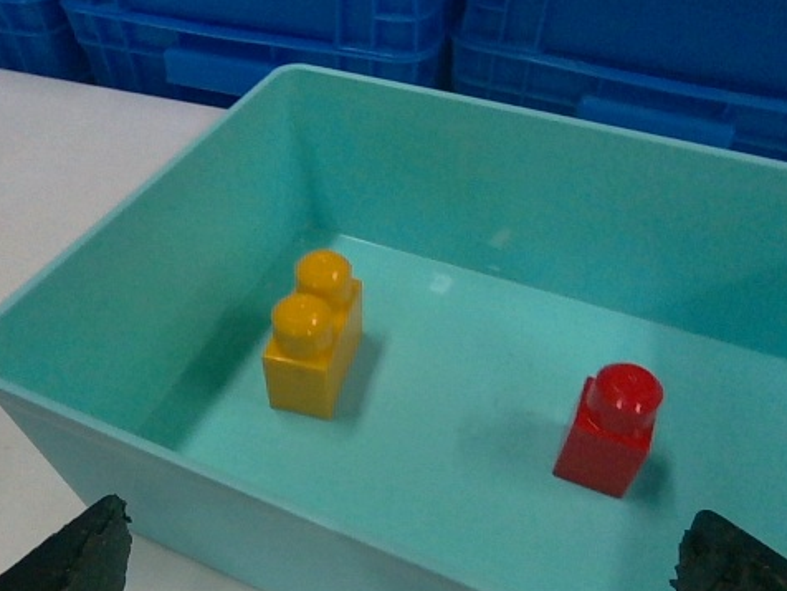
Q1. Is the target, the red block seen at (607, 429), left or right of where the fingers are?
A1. right

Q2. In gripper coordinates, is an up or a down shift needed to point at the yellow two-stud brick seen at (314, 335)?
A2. down

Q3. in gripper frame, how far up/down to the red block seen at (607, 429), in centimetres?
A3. 8.0 centimetres down

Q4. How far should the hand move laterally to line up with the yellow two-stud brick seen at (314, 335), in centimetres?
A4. 2.5 centimetres to the left

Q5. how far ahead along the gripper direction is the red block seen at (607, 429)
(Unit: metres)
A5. about 0.141 metres

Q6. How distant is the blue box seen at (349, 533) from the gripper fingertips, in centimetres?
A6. about 6.6 centimetres

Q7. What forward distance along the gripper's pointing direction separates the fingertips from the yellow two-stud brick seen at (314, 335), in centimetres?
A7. about 17.1 centimetres

